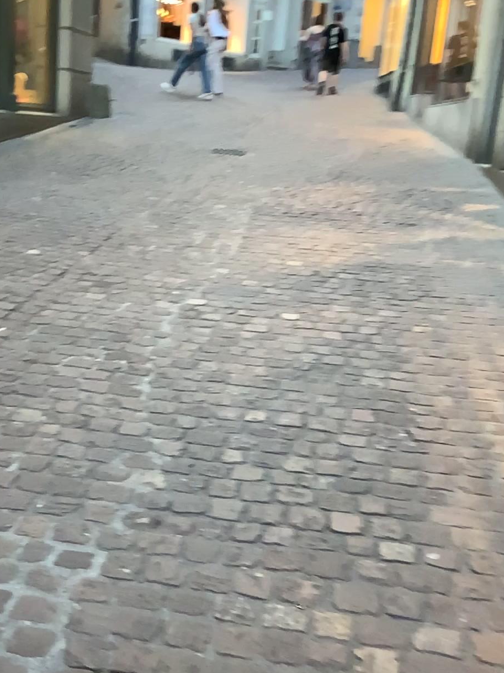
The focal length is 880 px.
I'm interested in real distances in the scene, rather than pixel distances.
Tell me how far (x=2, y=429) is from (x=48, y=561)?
0.76 meters

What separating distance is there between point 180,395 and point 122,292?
4.22 ft

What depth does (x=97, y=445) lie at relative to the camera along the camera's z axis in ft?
8.65

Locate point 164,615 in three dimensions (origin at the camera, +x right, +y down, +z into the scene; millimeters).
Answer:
(-188, 599, 1870)

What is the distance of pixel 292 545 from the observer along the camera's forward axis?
2189 millimetres

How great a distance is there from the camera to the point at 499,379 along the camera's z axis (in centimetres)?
341

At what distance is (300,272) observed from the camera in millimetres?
4800

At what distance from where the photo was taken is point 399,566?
214cm

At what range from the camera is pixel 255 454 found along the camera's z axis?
8.75 feet

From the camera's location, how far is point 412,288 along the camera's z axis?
15.1 ft

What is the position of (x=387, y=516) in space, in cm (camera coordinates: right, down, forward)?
(36, 48, 236)

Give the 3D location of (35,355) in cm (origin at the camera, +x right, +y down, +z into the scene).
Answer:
(-83, 7, 333)

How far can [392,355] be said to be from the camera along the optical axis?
3.62m

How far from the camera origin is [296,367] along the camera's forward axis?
3419mm
